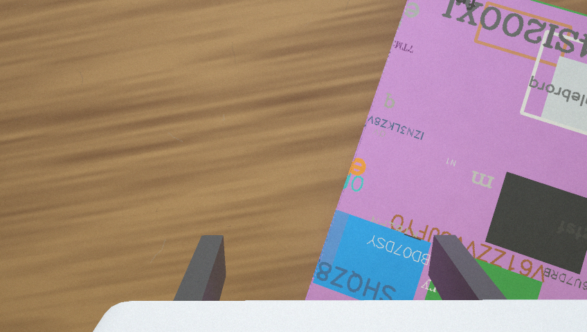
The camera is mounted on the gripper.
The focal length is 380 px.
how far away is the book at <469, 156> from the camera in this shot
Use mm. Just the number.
130

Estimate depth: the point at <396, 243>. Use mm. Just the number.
129

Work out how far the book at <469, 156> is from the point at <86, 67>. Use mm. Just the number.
152

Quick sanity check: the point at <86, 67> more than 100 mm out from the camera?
yes

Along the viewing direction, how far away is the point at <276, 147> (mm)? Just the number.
146

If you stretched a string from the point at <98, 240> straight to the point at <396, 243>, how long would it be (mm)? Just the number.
112

